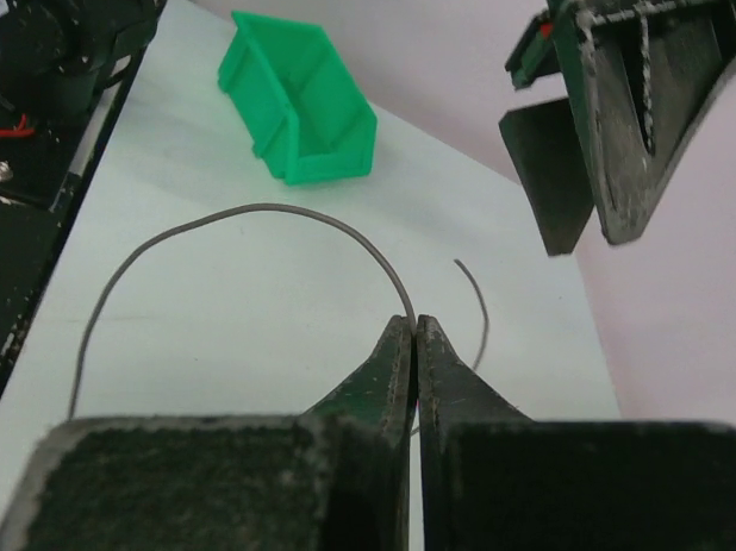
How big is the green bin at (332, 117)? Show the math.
Physical size ~ 19.6 cm
Edge pixels: (241, 12), (341, 178)
Apparent size = sqrt((341 - 241)**2 + (178 - 12)**2) = 194 px
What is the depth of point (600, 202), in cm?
18.3
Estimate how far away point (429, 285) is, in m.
0.617
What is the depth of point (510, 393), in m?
0.610
